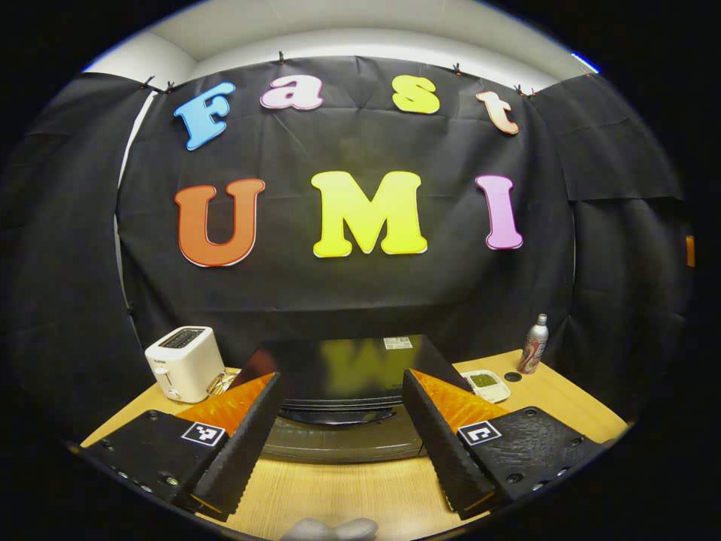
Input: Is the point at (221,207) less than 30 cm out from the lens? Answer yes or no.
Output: No
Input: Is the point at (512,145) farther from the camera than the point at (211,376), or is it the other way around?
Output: The point at (512,145) sits farther back.
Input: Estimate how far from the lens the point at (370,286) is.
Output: Close to 65.3 cm.
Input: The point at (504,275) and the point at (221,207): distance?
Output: It's about 91.5 cm.
